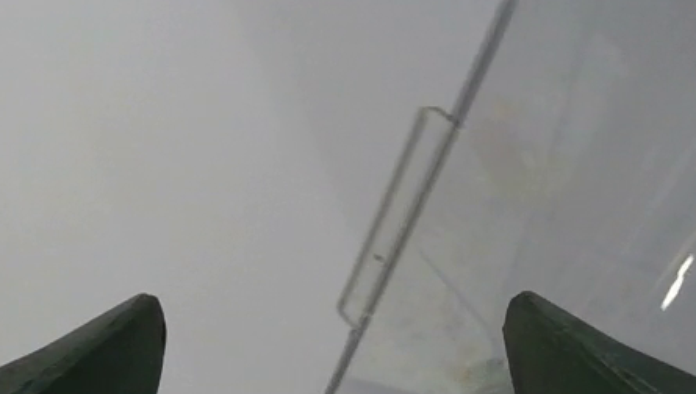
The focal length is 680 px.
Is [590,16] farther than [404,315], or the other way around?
[404,315]

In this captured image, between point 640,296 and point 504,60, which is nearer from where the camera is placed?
point 504,60

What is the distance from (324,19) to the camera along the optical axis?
13.88 inches

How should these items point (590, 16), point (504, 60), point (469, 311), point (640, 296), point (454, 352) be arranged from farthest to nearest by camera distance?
point (454, 352) → point (469, 311) → point (640, 296) → point (504, 60) → point (590, 16)

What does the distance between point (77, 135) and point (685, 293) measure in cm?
40.3

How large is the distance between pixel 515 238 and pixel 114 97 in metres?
0.261

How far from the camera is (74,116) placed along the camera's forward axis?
16.65 inches

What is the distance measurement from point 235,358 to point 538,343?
1.557 ft

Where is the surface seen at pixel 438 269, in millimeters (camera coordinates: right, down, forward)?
(61, 49, 455)

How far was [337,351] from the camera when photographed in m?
0.536

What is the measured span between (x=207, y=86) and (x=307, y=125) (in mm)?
62

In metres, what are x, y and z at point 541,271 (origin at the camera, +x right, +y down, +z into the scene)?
(0.126, 0.049, 0.439)

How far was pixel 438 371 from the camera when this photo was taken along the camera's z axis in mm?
528

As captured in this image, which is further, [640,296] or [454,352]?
[454,352]

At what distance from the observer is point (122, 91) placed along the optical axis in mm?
405

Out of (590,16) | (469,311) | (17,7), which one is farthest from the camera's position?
(469,311)

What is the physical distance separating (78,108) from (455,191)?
0.238 meters

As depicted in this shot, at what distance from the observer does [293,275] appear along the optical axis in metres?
0.483

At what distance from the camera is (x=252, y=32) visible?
0.364 metres

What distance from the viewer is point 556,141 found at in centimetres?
37.5

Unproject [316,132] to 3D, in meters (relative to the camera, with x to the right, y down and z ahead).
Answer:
(-0.019, -0.038, 0.399)

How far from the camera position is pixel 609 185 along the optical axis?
0.387 metres

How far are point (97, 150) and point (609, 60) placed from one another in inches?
12.25
